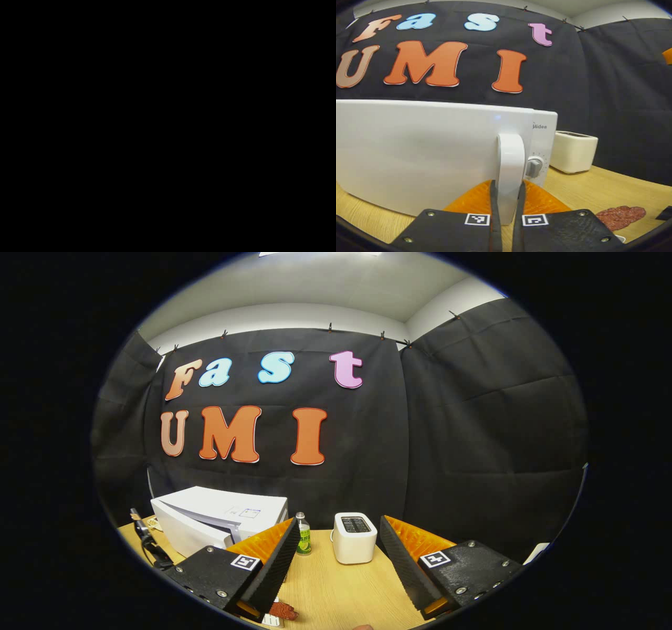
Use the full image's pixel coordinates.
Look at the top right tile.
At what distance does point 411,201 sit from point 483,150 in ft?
0.391

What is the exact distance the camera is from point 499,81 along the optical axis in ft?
2.532

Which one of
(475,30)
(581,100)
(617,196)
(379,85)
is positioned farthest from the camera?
(581,100)

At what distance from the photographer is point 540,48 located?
84.4 centimetres

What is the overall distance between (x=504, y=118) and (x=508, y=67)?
0.738m

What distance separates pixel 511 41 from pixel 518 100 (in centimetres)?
42.2

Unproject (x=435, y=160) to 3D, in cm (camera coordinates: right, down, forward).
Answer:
(-6.5, 3.7, 13.1)

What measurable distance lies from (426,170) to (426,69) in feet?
2.263

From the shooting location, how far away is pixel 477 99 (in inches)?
29.24

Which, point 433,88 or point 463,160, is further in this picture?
point 433,88

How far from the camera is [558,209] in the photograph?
0.276 feet

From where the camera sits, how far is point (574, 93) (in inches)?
35.35

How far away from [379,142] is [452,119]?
8.8 centimetres

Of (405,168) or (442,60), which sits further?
(442,60)

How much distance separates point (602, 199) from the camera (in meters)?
0.248

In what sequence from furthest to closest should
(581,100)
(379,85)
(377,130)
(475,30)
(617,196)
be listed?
1. (581,100)
2. (475,30)
3. (379,85)
4. (617,196)
5. (377,130)

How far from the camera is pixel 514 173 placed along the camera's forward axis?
0.120 m

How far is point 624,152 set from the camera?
0.704 m

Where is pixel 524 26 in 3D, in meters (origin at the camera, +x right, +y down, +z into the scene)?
(0.148, -0.763, 0.815)

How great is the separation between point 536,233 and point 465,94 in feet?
2.409

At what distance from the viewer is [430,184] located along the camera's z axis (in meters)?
0.135

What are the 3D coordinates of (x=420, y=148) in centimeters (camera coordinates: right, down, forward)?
(-7.9, 2.5, 12.7)

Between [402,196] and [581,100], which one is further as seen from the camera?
[581,100]
